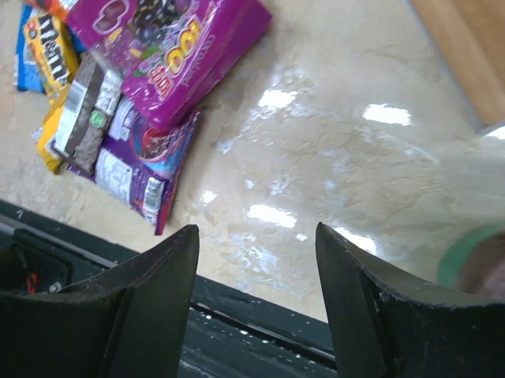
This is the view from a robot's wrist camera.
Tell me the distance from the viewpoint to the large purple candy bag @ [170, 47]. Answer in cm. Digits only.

25.1

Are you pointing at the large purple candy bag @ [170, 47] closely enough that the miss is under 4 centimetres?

no

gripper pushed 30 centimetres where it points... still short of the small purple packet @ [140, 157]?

no

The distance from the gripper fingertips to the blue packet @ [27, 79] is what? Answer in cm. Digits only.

40.1

